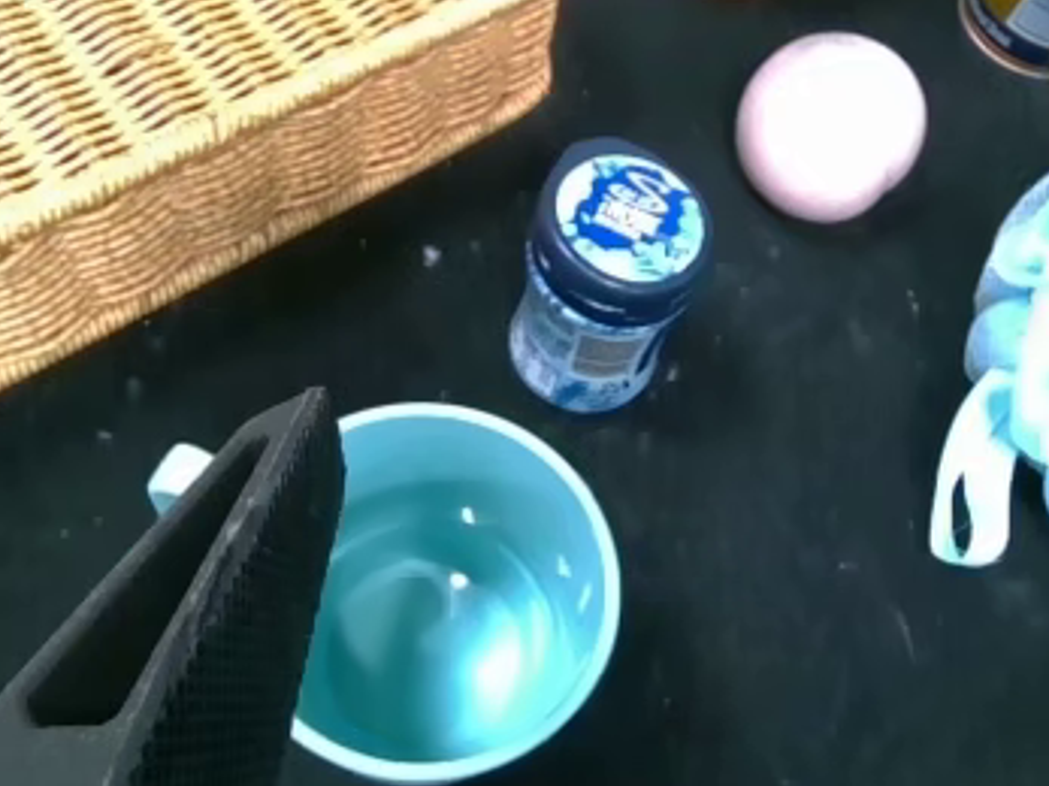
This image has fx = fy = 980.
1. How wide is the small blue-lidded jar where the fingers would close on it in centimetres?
4.5 cm
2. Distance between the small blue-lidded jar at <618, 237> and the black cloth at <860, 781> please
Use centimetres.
17.6 cm
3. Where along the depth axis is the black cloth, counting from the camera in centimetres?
29.3 cm
